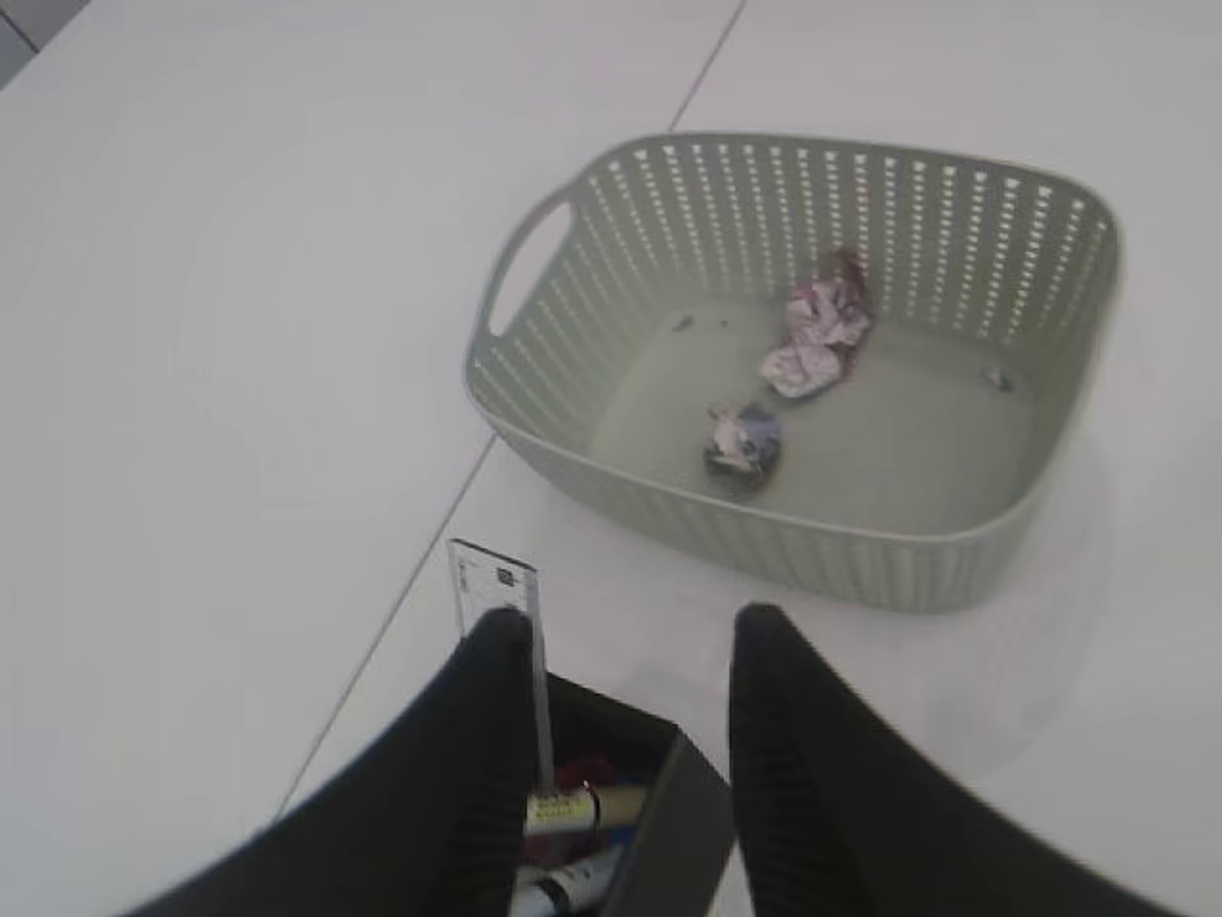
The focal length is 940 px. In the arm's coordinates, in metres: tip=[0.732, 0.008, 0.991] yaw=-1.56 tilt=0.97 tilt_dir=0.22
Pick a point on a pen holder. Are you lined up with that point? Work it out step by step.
Pen holder: at (667, 830)
Going straight down, the gripper lands at: (825, 896)
Offset right in the image ≈ -0.032 m
Offset up in the image ≈ 0.006 m
Image right, in the arm's axes = (cos(yaw), sin(yaw)) = (cos(-1.56), sin(-1.56)) = (0.011, -1.000)
Image up, in the arm's axes = (-sin(yaw), cos(yaw)) = (1.000, 0.011)
Move = offset right × image right + offset up × image up = -0.032 × (0.011, -1.000) + 0.006 × (1.000, 0.011) = (0.006, 0.032) m
Goal = tip + move = (0.732, 0.008) + (0.006, 0.032) = (0.738, 0.040) m
Length of the move = √(0.006² + 0.032²) = 0.033 m
Lined up (within 0.02 m)? 0.033 ≥ 0.02, so no
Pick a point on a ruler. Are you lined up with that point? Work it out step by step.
Ruler: at (497, 583)
Going straight down, the gripper lands at: (825, 896)
Offset right in the image ≈ -0.064 m
Offset up in the image ≈ 0.060 m
Image right, in the arm's axes = (cos(yaw), sin(yaw)) = (cos(-1.56), sin(-1.56)) = (0.011, -1.000)
Image up, in the arm's axes = (-sin(yaw), cos(yaw)) = (1.000, 0.011)
Move = offset right × image right + offset up × image up = -0.064 × (0.011, -1.000) + 0.060 × (1.000, 0.011) = (0.059, 0.065) m
Goal = tip + move = (0.732, 0.008) + (0.059, 0.065) = (0.791, 0.073) m
Length of the move = √(0.059² + 0.065²) = 0.088 m
Lined up (within 0.02 m)? 0.088 ≥ 0.02, so no
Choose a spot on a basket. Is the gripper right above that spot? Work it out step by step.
Basket: at (573, 409)
Going straight down, the gripper lands at: (825, 896)
Offset right in the image ≈ -0.086 m
Offset up in the image ≈ 0.191 m
Image right, in the arm's axes = (cos(yaw), sin(yaw)) = (cos(-1.56), sin(-1.56)) = (0.011, -1.000)
Image up, in the arm's axes = (-sin(yaw), cos(yaw)) = (1.000, 0.011)
Move = offset right × image right + offset up × image up = -0.086 × (0.011, -1.000) + 0.191 × (1.000, 0.011) = (0.190, 0.088) m
Goal = tip + move = (0.732, 0.008) + (0.190, 0.088) = (0.922, 0.096) m
Length of the move = √(0.190² + 0.088²) = 0.209 m
Lined up (within 0.02 m)? 0.209 ≥ 0.02, so no
